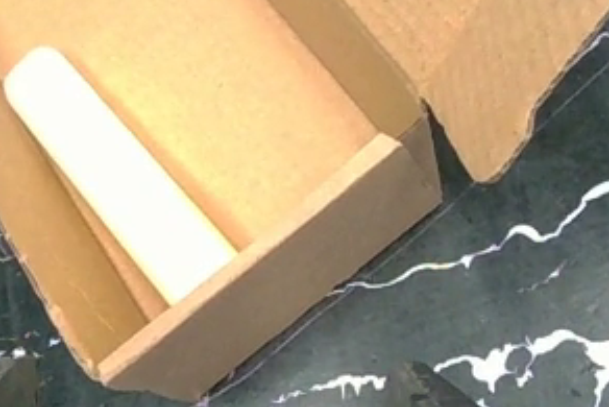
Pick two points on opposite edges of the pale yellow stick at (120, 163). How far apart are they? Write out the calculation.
Actual size ≈ 2.4 cm
Edges: (83, 197), (142, 144)
Size in pixels = √((142 − 83)² + (197 − 144)²) = 79 px
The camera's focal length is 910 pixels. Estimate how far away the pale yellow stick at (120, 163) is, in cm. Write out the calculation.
Distance = focal length × actual size ÷ size in pixels = 910 × 2.4 ÷ 79 = 27.6 cm
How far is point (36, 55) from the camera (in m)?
0.295
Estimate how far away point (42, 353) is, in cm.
28.5
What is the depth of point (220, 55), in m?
0.282
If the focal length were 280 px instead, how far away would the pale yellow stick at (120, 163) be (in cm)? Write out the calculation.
Distance = focal length × actual size ÷ size in pixels = 280 × 2.4 ÷ 79 = 8.5 cm
